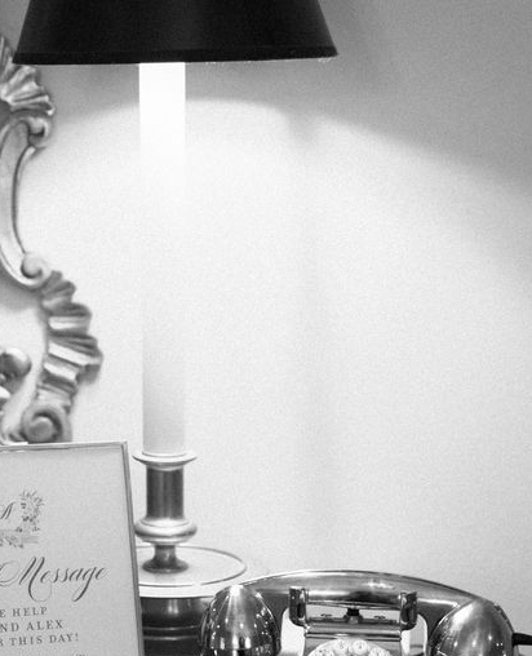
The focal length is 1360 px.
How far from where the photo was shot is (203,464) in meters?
1.44

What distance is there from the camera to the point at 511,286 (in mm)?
1407

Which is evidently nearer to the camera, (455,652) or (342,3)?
(455,652)

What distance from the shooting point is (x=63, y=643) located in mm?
1102

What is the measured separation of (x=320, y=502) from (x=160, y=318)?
0.31 metres

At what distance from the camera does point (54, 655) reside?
1.10 metres

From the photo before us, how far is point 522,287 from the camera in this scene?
1.41m

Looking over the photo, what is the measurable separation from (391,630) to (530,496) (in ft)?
1.01

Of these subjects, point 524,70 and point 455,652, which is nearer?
point 455,652

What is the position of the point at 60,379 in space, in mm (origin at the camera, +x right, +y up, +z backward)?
(-216, -54, -1422)

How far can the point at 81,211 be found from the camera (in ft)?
4.64

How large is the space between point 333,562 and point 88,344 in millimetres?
350

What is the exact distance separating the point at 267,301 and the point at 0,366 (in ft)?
0.94

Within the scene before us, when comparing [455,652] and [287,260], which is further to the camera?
[287,260]

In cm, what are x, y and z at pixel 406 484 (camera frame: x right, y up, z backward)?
(15, -17, -144)

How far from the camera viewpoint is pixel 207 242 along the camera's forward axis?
4.64 ft

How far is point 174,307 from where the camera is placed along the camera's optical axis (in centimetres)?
126

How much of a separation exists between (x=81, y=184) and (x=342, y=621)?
1.72 feet

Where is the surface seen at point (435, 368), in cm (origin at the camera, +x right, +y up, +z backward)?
(18, -4, -142)

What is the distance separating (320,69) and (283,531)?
49cm

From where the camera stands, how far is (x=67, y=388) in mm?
1427
